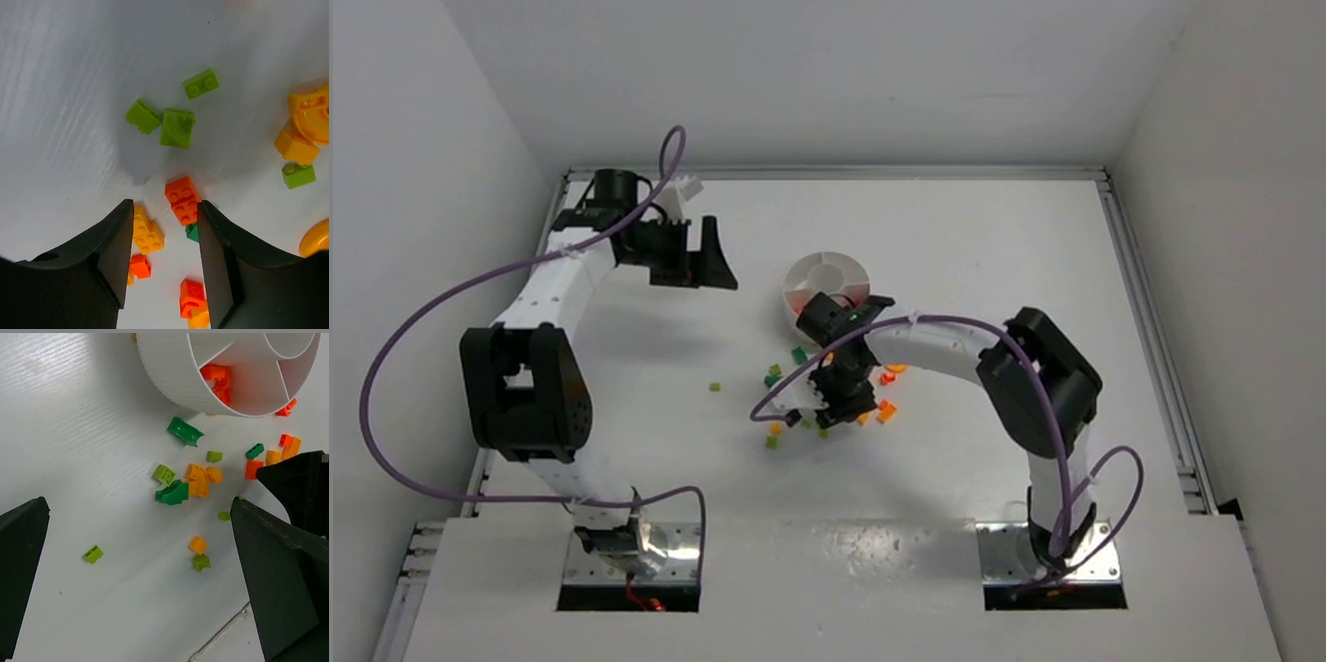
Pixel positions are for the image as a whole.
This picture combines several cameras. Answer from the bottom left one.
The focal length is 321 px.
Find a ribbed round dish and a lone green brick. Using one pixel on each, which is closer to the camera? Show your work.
Ribbed round dish: at (166, 344), depth ≈ 23.2 cm
Lone green brick: at (94, 553), depth ≈ 30.8 cm
Comparison: 23.2 < 30.8
Closer: ribbed round dish
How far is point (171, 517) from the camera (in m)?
0.354
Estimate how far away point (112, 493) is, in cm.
31.0
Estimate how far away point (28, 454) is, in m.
0.264
